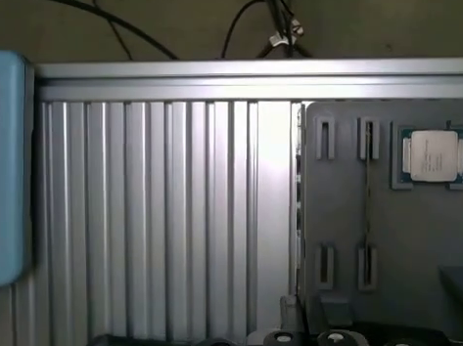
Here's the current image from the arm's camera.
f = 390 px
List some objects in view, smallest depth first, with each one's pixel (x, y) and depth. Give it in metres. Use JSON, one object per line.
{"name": "gray plastic block", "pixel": [372, 150], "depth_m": 0.314}
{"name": "gray plastic block", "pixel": [325, 139], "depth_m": 0.321}
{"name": "gray plastic block", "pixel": [396, 129], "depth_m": 0.322}
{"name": "gray plastic block", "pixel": [365, 283], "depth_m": 0.322}
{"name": "gray plastic block", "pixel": [337, 310], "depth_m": 0.329}
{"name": "gray plastic block", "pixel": [324, 254], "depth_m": 0.329}

